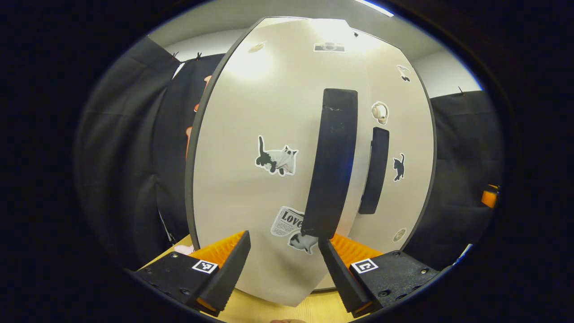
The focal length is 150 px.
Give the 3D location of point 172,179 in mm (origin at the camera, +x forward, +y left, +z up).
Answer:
(610, 637, -102)

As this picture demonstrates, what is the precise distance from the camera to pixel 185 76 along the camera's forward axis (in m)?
0.629

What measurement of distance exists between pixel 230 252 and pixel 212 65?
1111 millimetres

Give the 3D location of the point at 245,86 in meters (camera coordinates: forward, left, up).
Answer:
(0.174, 0.060, 0.126)

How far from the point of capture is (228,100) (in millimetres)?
178

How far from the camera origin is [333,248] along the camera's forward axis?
9.7 cm

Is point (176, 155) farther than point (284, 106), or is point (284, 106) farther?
point (176, 155)

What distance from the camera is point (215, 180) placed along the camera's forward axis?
182 millimetres

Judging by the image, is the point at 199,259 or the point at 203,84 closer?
the point at 199,259

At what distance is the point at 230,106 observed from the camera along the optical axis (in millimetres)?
178

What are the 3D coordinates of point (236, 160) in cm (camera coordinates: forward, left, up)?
(17.5, 6.4, 0.5)

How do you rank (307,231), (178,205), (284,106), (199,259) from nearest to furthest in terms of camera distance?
(199,259) < (307,231) < (284,106) < (178,205)

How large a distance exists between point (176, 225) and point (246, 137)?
35.25 inches

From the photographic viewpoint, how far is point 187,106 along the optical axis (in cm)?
62.3

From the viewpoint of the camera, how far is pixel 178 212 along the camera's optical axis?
616 millimetres

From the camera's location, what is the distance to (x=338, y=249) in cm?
9.4

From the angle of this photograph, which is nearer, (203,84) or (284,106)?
(284,106)

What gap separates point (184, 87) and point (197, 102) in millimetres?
227

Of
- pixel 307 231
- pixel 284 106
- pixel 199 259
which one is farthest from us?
pixel 284 106

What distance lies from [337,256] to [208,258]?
98mm

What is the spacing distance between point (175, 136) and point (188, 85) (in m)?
0.400

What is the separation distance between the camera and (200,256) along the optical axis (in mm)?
72

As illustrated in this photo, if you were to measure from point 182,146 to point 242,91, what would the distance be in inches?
26.50
